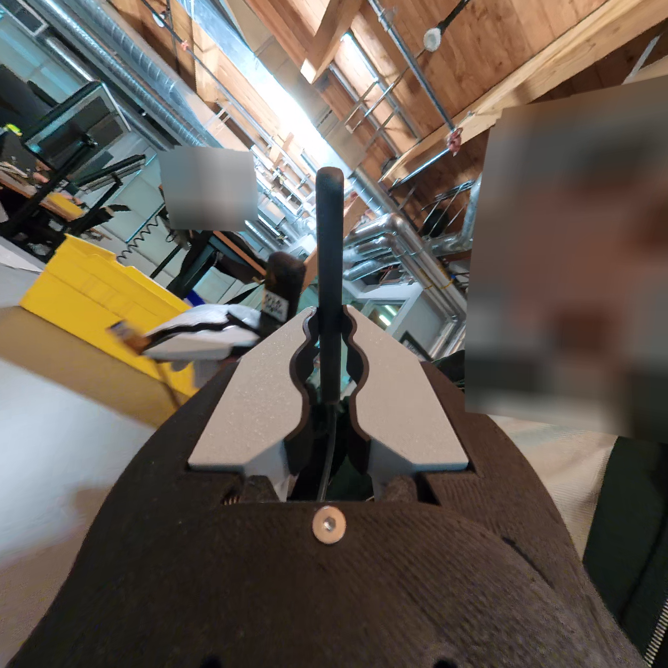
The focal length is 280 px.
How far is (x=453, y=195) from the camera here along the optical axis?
10.328 ft

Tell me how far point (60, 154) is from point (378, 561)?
1480 millimetres

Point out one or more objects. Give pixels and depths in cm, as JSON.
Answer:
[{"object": "black hub", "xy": [328, 253], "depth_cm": 11.8}]

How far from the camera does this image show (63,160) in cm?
98.9

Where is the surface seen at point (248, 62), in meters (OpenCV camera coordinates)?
(-0.704, -2.234, 2.309)

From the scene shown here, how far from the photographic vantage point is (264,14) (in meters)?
2.712

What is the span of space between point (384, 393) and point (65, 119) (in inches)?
54.73

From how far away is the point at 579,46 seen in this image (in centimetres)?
148.8

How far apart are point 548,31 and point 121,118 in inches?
99.16

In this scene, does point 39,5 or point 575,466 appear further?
point 39,5

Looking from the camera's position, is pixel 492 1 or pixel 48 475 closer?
pixel 48 475

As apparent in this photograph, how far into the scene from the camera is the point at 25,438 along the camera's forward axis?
7.06 inches

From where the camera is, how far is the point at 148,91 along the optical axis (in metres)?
4.239

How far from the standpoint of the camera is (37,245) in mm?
3004

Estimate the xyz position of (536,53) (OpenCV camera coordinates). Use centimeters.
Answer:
(136.0, -188.4, 188.1)

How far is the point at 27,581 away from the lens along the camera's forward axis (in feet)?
0.387

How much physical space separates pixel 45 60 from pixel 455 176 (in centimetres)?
711.9

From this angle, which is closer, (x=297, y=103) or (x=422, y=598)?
(x=422, y=598)
